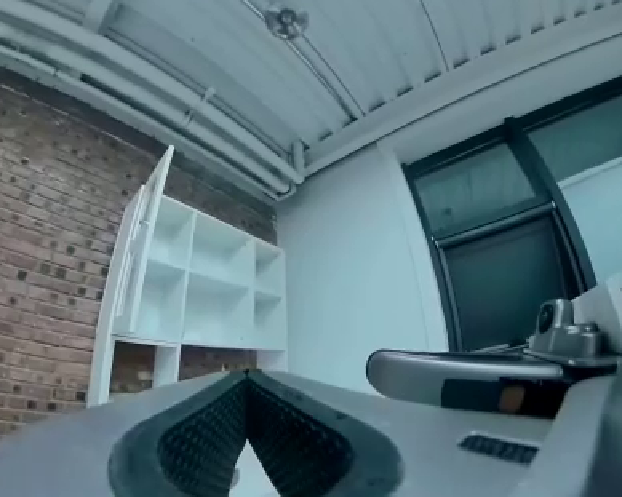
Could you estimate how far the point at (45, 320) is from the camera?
21.4 in.

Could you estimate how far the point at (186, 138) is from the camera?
50.8 in.

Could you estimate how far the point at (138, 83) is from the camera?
38.2 in.

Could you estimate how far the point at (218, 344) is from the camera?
38.1 in.

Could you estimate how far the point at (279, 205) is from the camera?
85.6 in.

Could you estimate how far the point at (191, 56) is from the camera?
44.5 in.

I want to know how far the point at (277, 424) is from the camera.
3.2 in.

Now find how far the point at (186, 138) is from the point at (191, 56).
20.7 in.

